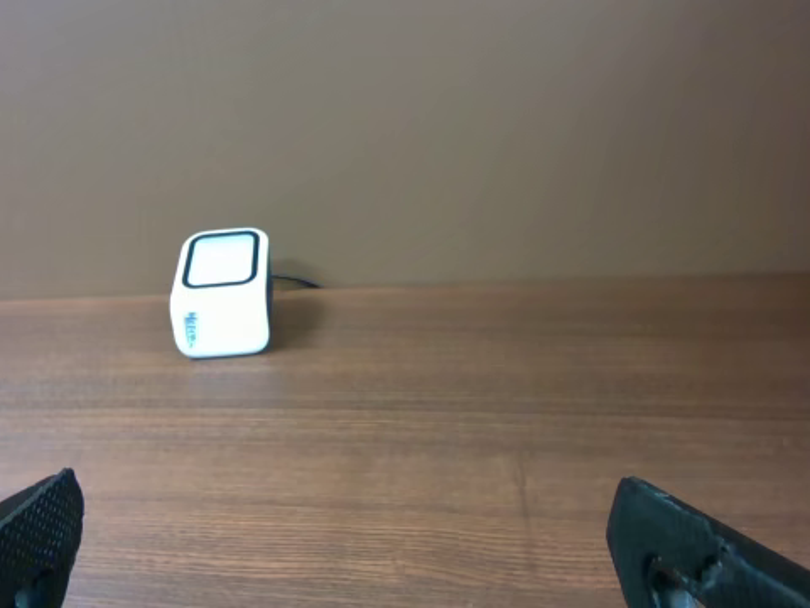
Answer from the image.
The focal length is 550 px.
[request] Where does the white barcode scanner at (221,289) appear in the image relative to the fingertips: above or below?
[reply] Above.
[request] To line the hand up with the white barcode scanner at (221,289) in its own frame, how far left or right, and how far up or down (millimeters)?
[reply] Left: 118mm, down: 129mm.
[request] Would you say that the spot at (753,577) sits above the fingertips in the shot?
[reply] No.
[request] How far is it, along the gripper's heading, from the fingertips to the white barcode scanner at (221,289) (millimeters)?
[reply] 394mm.
